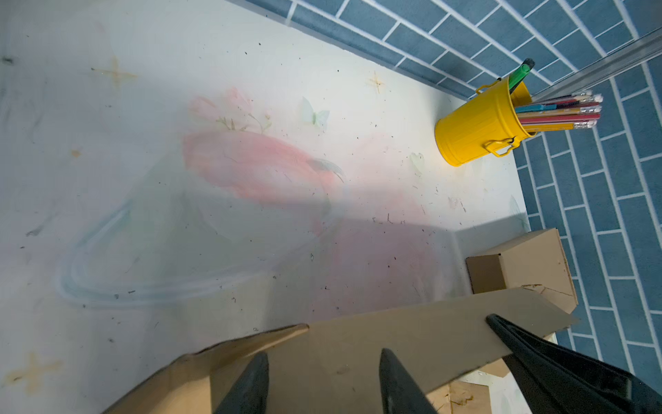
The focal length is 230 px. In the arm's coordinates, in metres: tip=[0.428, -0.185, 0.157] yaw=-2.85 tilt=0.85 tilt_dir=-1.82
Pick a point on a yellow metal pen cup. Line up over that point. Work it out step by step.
Yellow metal pen cup: at (472, 132)
Going straight down, the gripper lands at: (239, 319)
Offset right in the picture: about 0.336 m
Offset up in the picture: about 0.254 m
Picture right, in the arm's axes = (cos(yaw), sin(yaw)) = (cos(-2.85), sin(-2.85)) = (-0.958, -0.287)
Picture up, in the arm's axes = (-sin(yaw), cos(yaw)) = (0.287, -0.958)
Move = offset right * picture right + offset up * picture up = 0.336 * (-0.958, -0.287) + 0.254 * (0.287, -0.958) = (-0.249, -0.340) m
New position = tip + move = (0.428, -0.185) + (-0.249, -0.340) = (0.179, -0.525) m
Length of the move = sqrt((-0.249)^2 + (-0.340)^2) = 0.421 m
Lined up before the move (within 0.02 m)? 0.421 >= 0.02, so no
